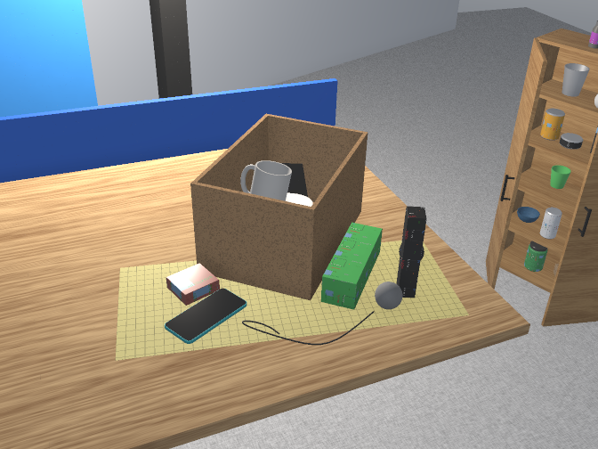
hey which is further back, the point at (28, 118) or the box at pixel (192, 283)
the point at (28, 118)
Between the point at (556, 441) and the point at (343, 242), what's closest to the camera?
the point at (343, 242)
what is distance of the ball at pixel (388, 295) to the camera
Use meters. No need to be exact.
1.3 m
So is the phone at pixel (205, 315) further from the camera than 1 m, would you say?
yes
